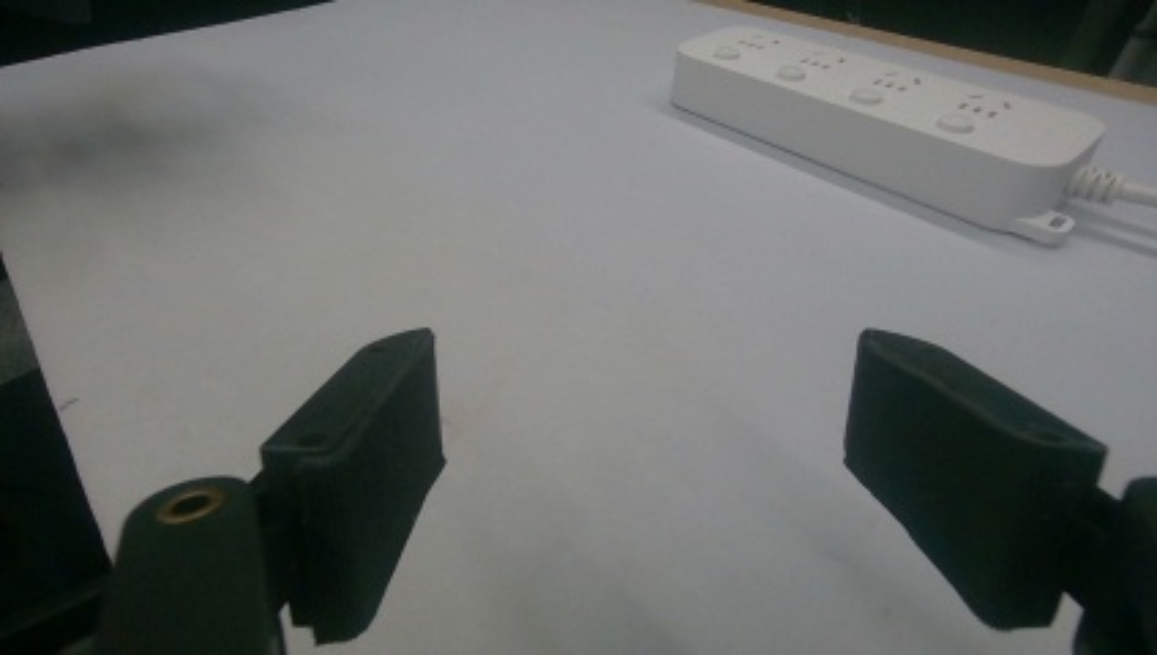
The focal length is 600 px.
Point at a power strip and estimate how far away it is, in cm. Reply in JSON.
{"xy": [885, 115], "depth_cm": 26.1}
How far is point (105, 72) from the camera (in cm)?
40.4
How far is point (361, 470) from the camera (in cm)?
6.7
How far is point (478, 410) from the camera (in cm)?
18.2
